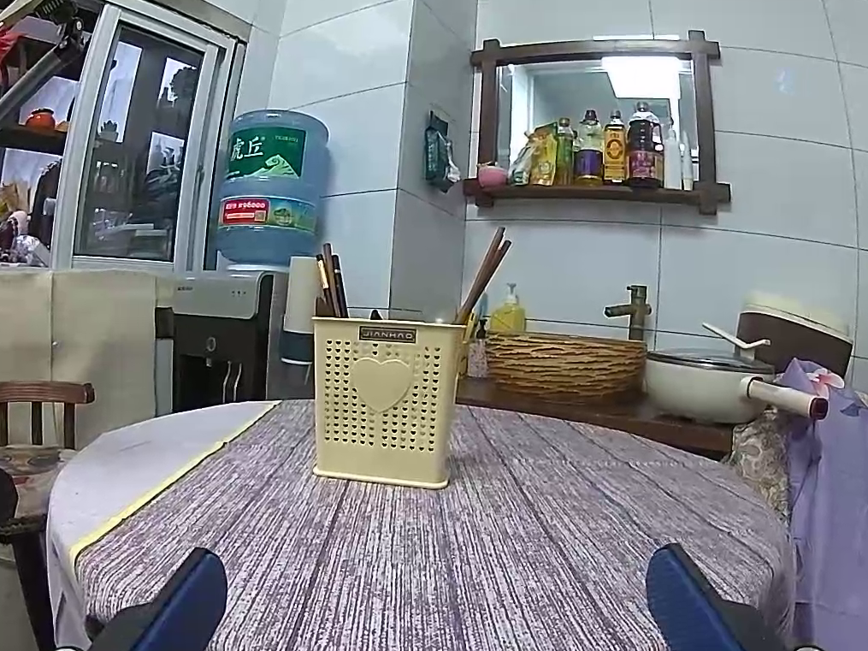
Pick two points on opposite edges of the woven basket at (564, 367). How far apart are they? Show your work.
Real span ≈ 12.9 cm
Opposite edges: (562, 397), (567, 335)
Span in the image = √((567 - 562)² + (397 - 335)²) = 62 px
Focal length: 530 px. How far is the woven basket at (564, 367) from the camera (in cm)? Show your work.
Distance = focal length × real span / span in the image = 530 × 12.9 / 62 = 110.3 cm
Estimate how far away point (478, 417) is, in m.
0.876
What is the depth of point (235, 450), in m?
0.567
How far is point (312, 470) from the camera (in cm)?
51.8
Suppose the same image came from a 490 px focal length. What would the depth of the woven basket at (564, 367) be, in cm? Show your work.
Distance = focal length × real span / span in the image = 490 × 12.9 / 62 = 102.0 cm
